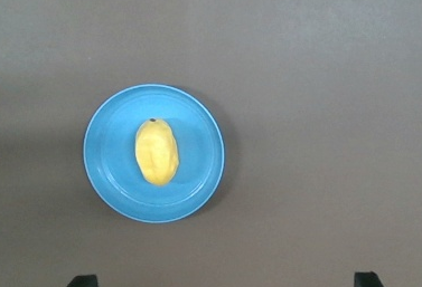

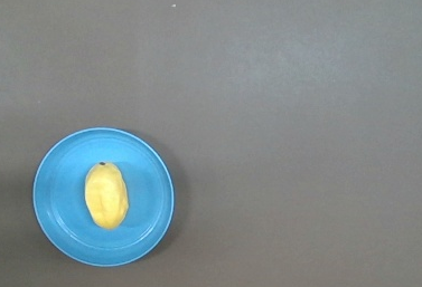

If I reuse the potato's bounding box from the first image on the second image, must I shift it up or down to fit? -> Down.
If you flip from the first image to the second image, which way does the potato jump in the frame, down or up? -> Down.
